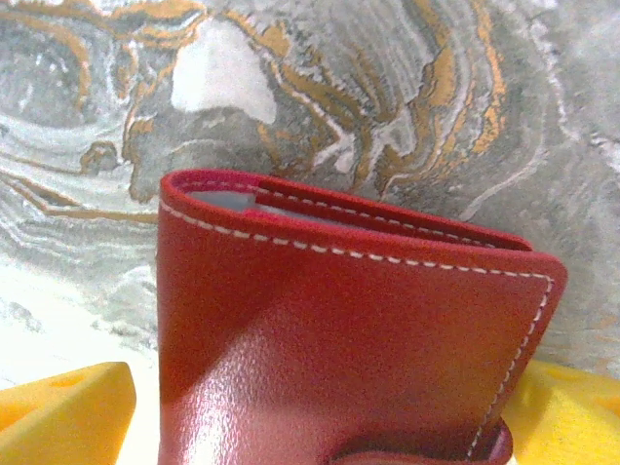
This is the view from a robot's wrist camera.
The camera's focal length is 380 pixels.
Input: What's the camera's distance to the surface at <470, 424>?
Output: 76 mm.
Input: How far does the camera sit from the card holder at pixel <349, 330>?
Output: 65 mm.
Input: How much distance separates the camera from the surface at <391, 30>?
Output: 68 mm.
Input: Check if the surface at <114, 93> is closer to camera than the surface at <95, 291>. Reply YES or NO.
Output: YES.
Input: Let me check the distance from the surface at <46, 395> to the card holder at pixel <349, 330>.
Output: 61 mm.
Input: Work out how far the surface at <95, 291> is from the surface at <114, 93>.
Output: 51 mm.
Input: How far from the camera would you say the surface at <46, 395> is?
Output: 74 mm.
Input: Give me the depth of the surface at <435, 50>.
Output: 68 mm.
